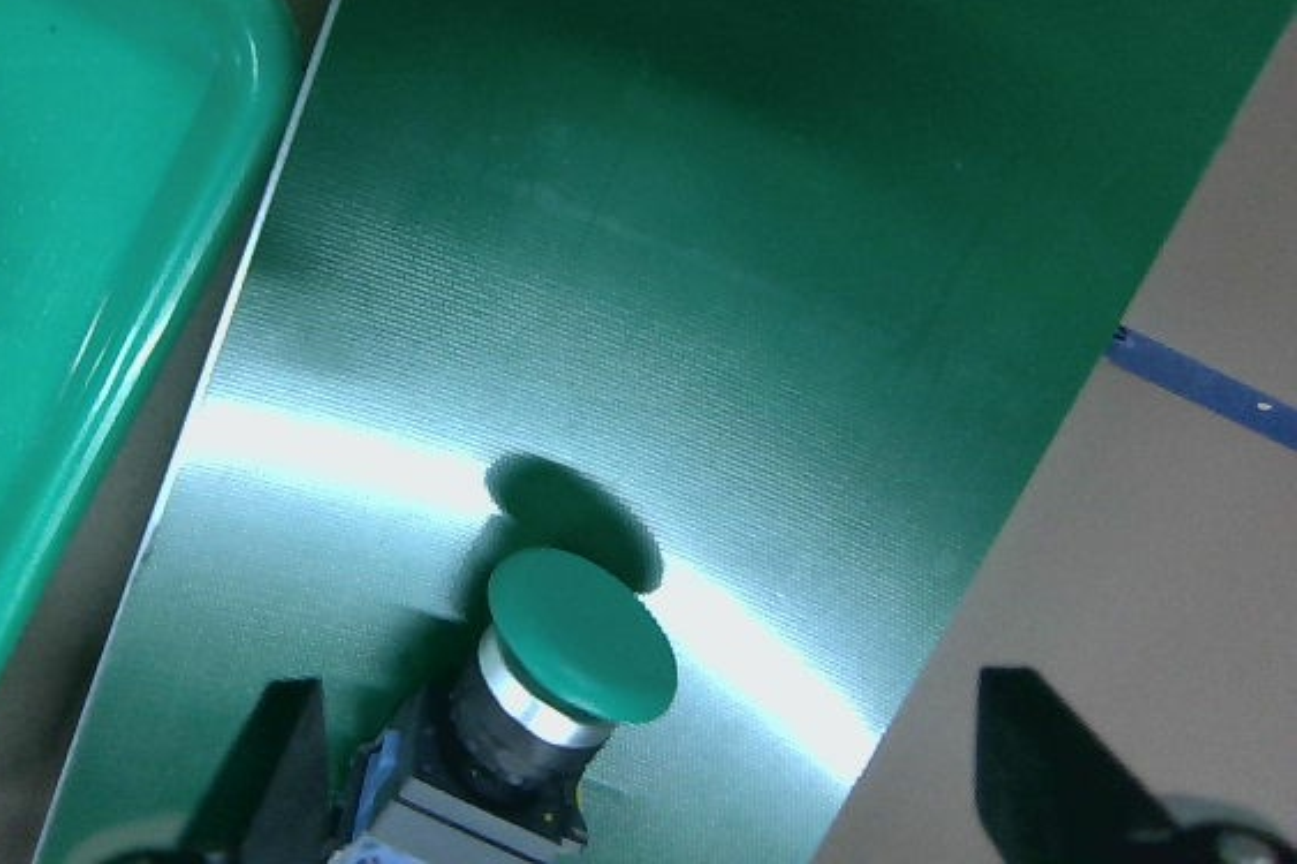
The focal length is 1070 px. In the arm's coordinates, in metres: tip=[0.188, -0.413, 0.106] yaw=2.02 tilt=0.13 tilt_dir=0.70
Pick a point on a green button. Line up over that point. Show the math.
Green button: pixel (572, 623)
Where the gripper would land: (620, 568)
Offset right in the image ≈ -0.010 m
Offset up in the image ≈ -0.004 m
Image right, in the arm's axes = (cos(yaw), sin(yaw)) = (cos(2.02), sin(2.02)) = (-0.434, 0.901)
Image up, in the arm's axes = (-sin(yaw), cos(yaw)) = (-0.901, -0.434)
Move = offset right * image right + offset up * image up = -0.010 * (-0.434, 0.901) + (-0.004) * (-0.901, -0.434) = (0.008, -0.007) m
Target = tip + move = (0.188, -0.413) + (0.008, -0.007) = (0.196, -0.420) m
Length of the move = sqrt(0.008^2 + (-0.007)^2) = 0.011 m
Lined up before the move (within 0.02 m)? 0.011 < 0.02, so yes
